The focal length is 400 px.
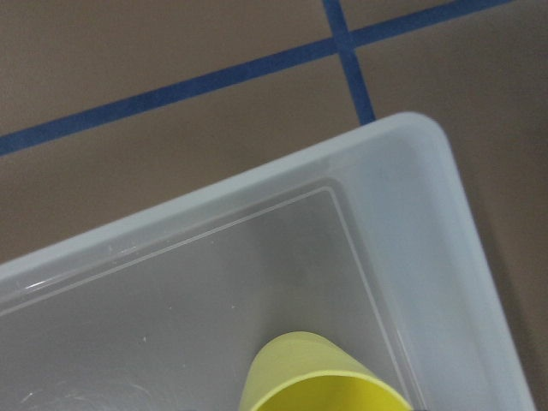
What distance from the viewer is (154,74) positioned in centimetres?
22.0

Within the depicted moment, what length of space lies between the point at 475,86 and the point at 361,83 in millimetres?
71

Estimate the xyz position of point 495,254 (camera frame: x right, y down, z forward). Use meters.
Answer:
(0.134, 0.029, 0.242)

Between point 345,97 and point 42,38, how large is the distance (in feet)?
0.557

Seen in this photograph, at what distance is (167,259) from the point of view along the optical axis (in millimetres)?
221

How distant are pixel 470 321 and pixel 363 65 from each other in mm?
152

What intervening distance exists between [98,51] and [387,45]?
163 millimetres

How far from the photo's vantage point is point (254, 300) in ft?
0.743

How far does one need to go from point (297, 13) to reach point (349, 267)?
150 millimetres

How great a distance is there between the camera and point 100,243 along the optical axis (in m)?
0.124

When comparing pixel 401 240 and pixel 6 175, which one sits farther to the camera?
pixel 6 175

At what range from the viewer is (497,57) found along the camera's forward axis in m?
0.241

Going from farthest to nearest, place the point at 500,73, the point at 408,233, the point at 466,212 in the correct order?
1. the point at 500,73
2. the point at 408,233
3. the point at 466,212

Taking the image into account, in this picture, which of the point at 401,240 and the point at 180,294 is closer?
the point at 401,240

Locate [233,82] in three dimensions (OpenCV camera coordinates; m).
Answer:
(-0.023, -0.071, 0.225)

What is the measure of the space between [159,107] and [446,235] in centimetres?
16.1

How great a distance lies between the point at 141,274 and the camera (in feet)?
0.721

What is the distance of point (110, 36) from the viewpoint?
0.218m

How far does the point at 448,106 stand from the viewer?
0.238 metres

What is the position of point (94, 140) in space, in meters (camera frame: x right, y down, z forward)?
(-0.098, -0.037, 0.218)

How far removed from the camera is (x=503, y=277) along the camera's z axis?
24.2 centimetres

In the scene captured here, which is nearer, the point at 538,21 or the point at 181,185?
the point at 181,185

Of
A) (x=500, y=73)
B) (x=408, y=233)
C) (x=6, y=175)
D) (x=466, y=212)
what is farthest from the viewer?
(x=500, y=73)
